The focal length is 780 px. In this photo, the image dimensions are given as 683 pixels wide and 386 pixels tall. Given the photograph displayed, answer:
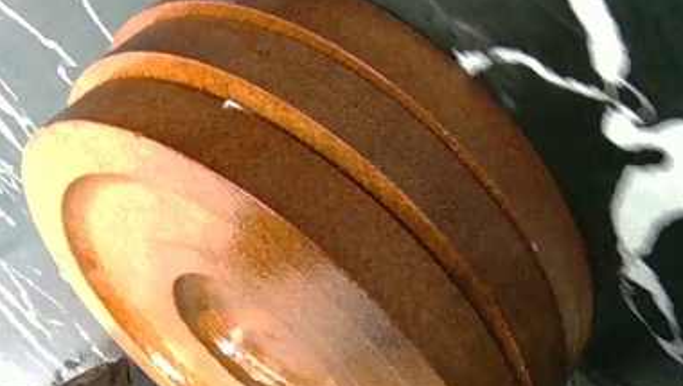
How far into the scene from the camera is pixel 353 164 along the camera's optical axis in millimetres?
105

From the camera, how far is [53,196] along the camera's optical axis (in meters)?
0.143

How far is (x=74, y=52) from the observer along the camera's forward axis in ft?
0.589

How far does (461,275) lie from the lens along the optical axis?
0.344ft

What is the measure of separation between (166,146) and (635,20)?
0.203 ft

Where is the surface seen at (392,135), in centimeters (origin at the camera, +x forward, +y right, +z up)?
(10.6, 0.7, 0.7)

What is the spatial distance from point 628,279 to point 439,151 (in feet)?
0.126

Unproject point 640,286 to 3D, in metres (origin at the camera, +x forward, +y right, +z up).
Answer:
(0.119, 0.047, -0.015)

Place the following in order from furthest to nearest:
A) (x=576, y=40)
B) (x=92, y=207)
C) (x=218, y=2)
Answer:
(x=92, y=207), (x=218, y=2), (x=576, y=40)

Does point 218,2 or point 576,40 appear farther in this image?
point 218,2

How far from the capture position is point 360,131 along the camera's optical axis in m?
0.105

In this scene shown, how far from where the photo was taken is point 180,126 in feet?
0.361

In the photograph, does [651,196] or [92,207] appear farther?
[92,207]

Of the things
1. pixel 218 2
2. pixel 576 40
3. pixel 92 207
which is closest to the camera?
pixel 576 40

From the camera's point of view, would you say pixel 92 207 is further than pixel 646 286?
Yes

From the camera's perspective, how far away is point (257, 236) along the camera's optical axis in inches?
4.25

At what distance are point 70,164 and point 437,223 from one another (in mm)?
63

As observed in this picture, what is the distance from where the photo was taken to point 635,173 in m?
0.106

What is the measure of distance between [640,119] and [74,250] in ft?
0.362

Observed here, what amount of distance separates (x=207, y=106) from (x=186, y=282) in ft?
0.150

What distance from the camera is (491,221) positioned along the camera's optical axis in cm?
10.8

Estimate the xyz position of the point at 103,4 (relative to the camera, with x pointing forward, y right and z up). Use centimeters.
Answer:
(15.9, -4.6, 3.6)

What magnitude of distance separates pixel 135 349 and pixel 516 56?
4.41 inches
